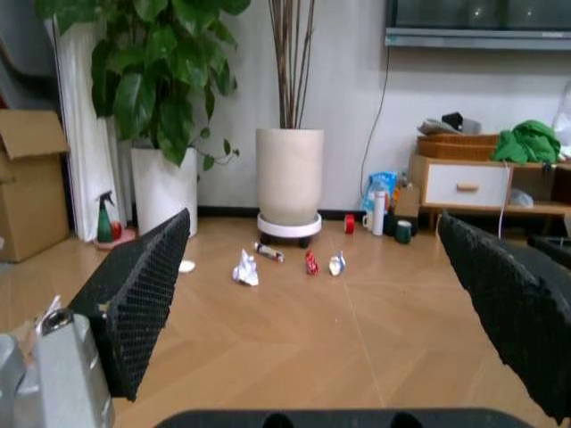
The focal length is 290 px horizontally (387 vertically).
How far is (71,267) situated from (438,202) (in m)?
2.074

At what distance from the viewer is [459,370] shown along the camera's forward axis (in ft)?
2.829

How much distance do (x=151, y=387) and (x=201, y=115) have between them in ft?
5.161

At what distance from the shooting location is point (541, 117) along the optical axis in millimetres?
1968

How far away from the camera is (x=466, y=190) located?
1746mm

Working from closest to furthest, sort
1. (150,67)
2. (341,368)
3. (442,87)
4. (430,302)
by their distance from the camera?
(341,368) → (430,302) → (150,67) → (442,87)

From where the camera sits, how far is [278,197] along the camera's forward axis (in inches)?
63.08

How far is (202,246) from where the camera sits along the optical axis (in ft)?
5.528

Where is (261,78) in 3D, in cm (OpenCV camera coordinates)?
(-13.7, -73.6, 202.0)

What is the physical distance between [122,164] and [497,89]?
8.464 feet

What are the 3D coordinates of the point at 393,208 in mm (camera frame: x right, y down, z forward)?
(731, -41, 1849)

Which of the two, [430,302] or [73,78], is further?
[73,78]

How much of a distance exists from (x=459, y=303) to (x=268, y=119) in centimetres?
145.7

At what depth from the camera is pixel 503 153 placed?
176.3cm

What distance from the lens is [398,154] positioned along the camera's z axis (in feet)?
6.717

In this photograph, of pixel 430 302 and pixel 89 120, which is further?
pixel 89 120

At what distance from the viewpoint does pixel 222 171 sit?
215.7cm

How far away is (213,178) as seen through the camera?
7.116 feet

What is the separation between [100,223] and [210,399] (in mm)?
1236

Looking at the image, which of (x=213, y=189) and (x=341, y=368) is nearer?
(x=341, y=368)

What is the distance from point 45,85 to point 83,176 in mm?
655

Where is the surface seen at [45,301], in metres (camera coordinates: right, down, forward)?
(-0.946, 0.257, 1.140)

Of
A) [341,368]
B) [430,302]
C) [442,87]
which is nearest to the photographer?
[341,368]
